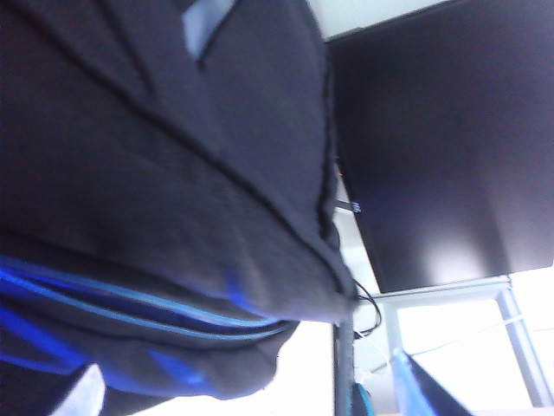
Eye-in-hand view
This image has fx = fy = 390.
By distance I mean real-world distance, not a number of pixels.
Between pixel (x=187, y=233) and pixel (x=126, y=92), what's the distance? Approximately 51 mm.
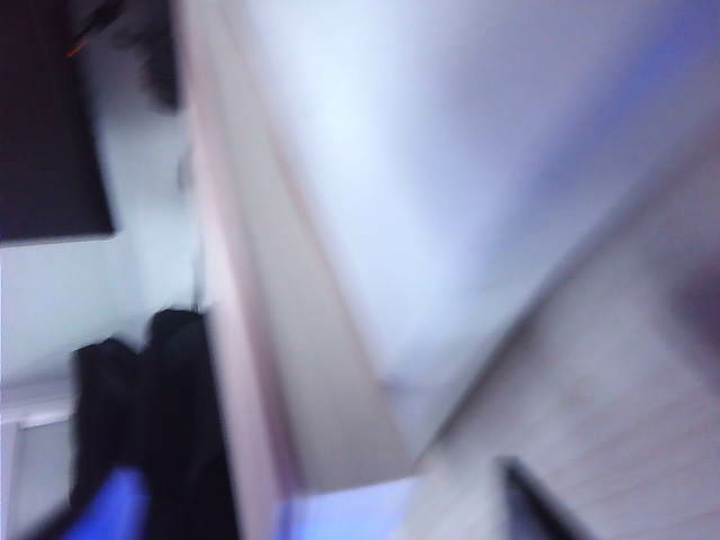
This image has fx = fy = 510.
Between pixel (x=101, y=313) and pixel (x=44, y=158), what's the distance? Approximately 416 mm.
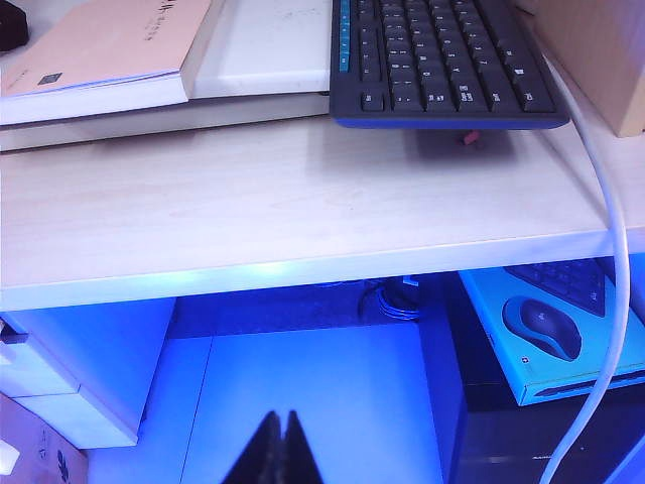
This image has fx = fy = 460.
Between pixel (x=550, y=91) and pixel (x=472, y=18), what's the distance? Approximately 96 mm.
